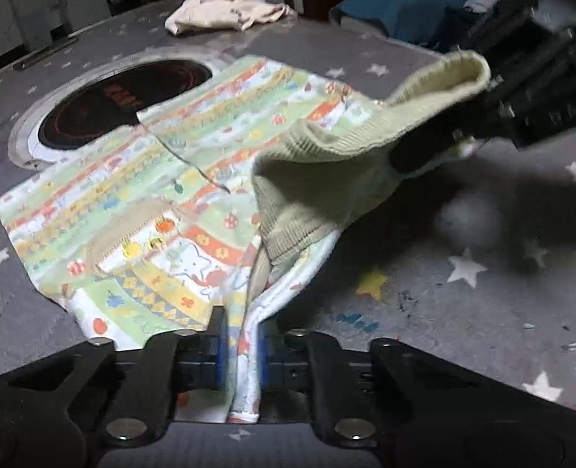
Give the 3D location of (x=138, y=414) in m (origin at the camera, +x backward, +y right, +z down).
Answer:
(-0.062, -0.026, 0.033)

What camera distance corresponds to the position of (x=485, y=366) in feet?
0.57

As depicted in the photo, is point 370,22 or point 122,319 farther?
point 370,22

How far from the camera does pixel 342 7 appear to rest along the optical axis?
119.0 cm

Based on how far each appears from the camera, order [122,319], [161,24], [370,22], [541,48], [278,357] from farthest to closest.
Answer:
[370,22]
[161,24]
[122,319]
[541,48]
[278,357]

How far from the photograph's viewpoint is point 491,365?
0.17 metres

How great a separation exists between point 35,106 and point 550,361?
2.170ft

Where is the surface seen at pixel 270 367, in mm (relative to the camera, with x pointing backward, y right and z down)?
(-104, -4, 37)

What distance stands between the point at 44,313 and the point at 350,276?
0.20m

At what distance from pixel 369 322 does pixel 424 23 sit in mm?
1343

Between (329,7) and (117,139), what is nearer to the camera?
(117,139)

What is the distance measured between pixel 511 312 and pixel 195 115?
0.32 meters

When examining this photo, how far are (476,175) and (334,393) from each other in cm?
25.5

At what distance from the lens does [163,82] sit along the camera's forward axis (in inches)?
18.37

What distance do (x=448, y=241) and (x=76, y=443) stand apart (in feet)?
0.76

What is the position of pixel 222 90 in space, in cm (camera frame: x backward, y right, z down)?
(-40.0, -6.8, -15.4)

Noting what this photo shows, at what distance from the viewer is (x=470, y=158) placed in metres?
0.29

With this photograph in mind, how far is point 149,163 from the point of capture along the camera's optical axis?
31.4cm

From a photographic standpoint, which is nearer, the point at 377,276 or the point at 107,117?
the point at 377,276

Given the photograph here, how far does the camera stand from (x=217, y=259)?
212 mm

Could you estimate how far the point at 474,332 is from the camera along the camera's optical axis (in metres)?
0.19

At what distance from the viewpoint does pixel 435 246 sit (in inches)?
9.21

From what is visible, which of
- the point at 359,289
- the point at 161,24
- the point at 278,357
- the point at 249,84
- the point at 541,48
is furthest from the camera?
the point at 161,24
